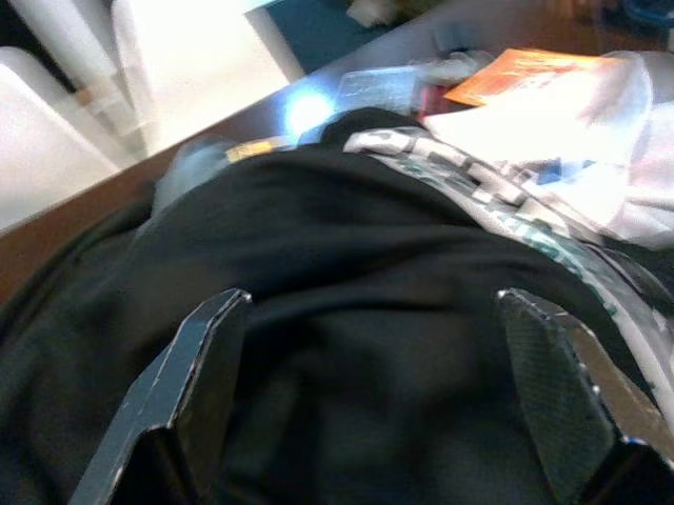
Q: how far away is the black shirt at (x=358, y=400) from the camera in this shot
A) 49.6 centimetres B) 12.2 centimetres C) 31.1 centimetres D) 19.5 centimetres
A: B
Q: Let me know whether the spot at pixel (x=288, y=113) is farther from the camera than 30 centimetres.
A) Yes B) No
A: A
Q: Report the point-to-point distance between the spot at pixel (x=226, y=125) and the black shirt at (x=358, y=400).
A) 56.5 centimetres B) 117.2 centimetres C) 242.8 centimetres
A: A
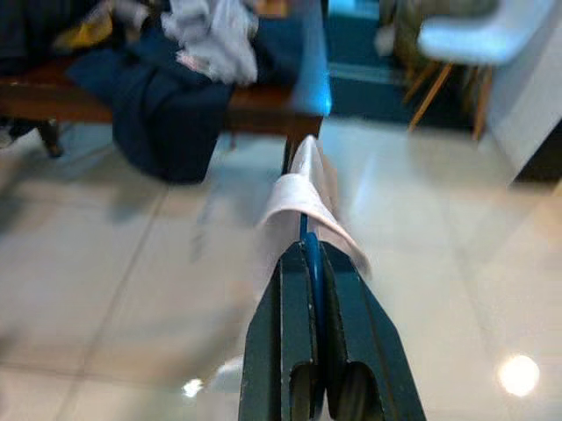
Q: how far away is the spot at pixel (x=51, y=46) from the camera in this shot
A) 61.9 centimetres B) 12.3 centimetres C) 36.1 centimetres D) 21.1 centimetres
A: A
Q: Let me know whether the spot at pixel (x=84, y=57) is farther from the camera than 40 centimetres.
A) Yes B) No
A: A
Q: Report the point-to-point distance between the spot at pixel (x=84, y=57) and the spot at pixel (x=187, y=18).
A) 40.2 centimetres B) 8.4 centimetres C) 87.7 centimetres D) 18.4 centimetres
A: D
